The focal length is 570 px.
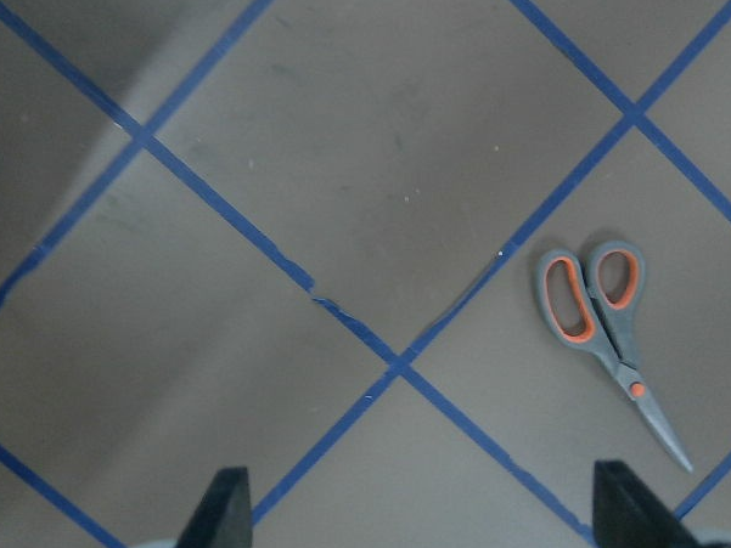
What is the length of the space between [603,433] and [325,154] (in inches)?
11.13

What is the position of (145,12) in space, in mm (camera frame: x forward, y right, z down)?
(371, -144, -172)

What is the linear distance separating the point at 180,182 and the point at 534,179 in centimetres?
24.2

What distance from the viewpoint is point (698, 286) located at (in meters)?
0.40

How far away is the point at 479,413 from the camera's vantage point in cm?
40.6

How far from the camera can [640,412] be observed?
40.7 cm

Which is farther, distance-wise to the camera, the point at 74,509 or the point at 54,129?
the point at 74,509

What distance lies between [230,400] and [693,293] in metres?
0.34

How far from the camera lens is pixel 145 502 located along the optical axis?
0.41m

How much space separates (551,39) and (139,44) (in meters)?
0.27

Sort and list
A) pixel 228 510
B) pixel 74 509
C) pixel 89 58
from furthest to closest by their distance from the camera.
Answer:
pixel 74 509
pixel 89 58
pixel 228 510

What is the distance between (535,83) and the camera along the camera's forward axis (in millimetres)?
379

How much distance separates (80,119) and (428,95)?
233 millimetres

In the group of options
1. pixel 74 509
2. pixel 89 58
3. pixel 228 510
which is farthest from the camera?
pixel 74 509

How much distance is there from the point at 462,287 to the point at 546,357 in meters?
0.08

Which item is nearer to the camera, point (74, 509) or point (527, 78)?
point (527, 78)

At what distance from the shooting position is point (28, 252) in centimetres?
38.8

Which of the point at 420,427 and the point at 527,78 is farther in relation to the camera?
the point at 420,427

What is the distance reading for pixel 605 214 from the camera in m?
0.39

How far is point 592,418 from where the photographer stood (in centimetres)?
40.7

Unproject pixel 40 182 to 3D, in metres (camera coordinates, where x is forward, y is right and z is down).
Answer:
(0.382, -0.219, -0.061)

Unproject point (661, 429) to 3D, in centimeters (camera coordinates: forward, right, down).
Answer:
(40.5, 21.4, 11.3)

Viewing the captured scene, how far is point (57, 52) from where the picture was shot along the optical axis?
0.37 m
